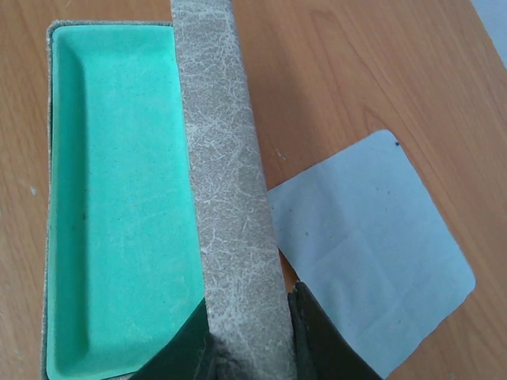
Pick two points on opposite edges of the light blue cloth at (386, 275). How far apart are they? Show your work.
Actual size ≈ 14.0 cm
Endpoints: (320, 163), (423, 338)
Apparent size = √((423 − 320)² + (338 − 163)²) = 203 px
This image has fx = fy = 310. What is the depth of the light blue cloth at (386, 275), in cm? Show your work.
Distance from the camera = focal length × actual size ÷ apparent size = 310 × 14.0 ÷ 203 = 21.4 cm
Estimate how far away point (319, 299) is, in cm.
19.4
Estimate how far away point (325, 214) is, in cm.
21.0
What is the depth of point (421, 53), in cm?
28.3
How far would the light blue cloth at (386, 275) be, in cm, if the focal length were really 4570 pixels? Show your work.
Distance from the camera = focal length × actual size ÷ apparent size = 4570 × 14.0 ÷ 203 = 315.2 cm
